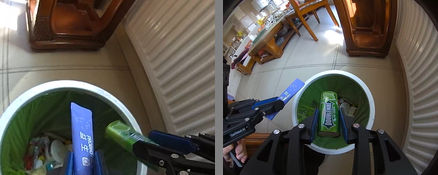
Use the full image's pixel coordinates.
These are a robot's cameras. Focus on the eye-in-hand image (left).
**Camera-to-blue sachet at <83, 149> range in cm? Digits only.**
11.0

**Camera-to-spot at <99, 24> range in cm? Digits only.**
66.0

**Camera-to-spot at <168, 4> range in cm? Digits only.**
50.0

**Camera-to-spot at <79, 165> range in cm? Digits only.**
10.1

